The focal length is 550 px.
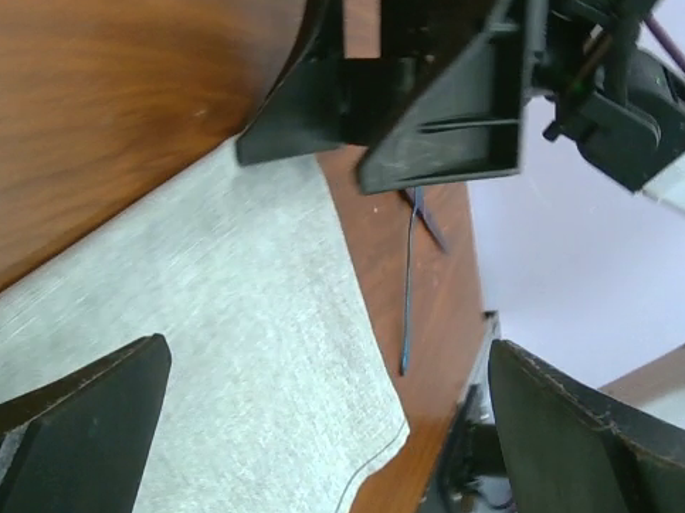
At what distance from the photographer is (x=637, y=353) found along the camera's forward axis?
0.84 m

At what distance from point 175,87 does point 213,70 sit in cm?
3.3

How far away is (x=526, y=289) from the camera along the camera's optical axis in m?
0.87

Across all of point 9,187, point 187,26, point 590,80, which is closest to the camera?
point 9,187

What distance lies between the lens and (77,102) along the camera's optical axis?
204 mm

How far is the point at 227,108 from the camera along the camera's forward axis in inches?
11.33

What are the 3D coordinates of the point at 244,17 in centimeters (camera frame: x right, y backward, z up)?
(-5.4, -30.7, 13.2)

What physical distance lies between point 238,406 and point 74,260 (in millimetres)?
116

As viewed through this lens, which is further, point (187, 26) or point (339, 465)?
point (339, 465)

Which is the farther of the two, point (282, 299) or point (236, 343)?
point (282, 299)

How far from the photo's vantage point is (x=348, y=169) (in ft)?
1.39

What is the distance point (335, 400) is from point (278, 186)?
0.15 meters

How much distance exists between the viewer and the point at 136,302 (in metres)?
0.22

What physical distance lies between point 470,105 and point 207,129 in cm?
12.6

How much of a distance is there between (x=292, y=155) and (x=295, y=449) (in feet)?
0.56

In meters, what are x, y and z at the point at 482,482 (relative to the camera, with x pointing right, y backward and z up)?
(0.166, -0.646, -0.268)

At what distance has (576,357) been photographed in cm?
87.8

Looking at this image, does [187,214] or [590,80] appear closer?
[187,214]

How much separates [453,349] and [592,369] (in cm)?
33.1

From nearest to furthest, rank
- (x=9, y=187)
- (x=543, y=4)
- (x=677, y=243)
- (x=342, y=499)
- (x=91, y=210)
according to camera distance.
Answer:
(x=9, y=187), (x=91, y=210), (x=543, y=4), (x=342, y=499), (x=677, y=243)

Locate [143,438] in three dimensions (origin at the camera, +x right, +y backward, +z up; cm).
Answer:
(-4.7, -13.1, -4.3)

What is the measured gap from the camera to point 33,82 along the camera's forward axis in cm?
18.9

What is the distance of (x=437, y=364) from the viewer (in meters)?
0.62
